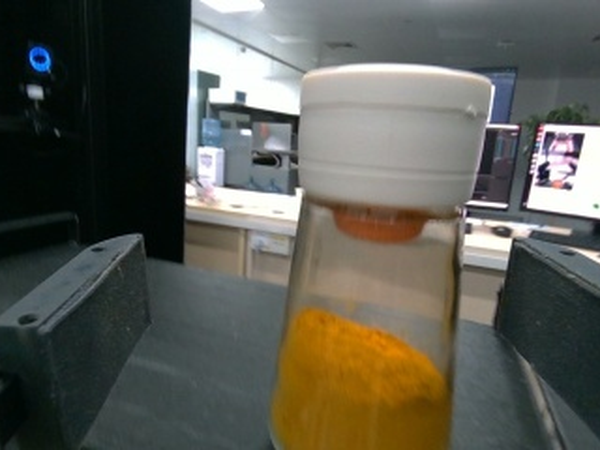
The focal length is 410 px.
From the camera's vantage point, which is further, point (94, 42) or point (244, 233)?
point (244, 233)

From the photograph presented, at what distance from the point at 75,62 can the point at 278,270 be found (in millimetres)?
937

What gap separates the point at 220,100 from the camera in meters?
4.471

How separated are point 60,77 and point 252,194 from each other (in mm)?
1056

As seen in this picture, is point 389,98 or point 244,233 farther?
point 244,233

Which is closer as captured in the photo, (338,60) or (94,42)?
(94,42)

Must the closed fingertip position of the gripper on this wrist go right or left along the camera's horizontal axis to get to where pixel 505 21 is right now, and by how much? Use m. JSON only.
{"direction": "right", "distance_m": 1.953}

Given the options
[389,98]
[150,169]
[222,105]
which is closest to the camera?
[389,98]

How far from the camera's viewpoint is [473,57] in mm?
4825

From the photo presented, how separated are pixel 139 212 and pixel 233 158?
3.328 meters

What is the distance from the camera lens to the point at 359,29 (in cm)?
446.5

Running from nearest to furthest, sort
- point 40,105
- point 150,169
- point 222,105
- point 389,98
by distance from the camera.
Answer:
1. point 389,98
2. point 40,105
3. point 150,169
4. point 222,105

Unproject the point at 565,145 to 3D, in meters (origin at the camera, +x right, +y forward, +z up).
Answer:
(0.973, 1.526, 0.293)

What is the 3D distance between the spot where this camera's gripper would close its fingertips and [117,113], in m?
1.265

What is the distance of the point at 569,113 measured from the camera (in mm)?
3488

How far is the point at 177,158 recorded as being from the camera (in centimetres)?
140.5

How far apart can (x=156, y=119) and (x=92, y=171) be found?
0.287m

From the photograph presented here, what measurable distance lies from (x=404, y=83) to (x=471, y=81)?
0.018m

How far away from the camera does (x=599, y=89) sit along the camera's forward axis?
187.83 inches

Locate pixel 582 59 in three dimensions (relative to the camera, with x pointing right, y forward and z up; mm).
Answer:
(3038, 4484, 1791)

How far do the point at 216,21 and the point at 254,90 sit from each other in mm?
958

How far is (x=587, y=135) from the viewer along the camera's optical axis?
1.498 meters

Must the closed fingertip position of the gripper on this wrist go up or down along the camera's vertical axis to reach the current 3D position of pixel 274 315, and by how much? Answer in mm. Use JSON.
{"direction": "down", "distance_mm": 54}

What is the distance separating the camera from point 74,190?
1.163 meters

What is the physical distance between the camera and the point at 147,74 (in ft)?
4.133

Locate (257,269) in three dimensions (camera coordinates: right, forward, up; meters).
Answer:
(-0.166, 1.587, -0.172)

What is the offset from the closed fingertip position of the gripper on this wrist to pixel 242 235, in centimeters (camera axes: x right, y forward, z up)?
(-22.8, 146.7, -3.3)
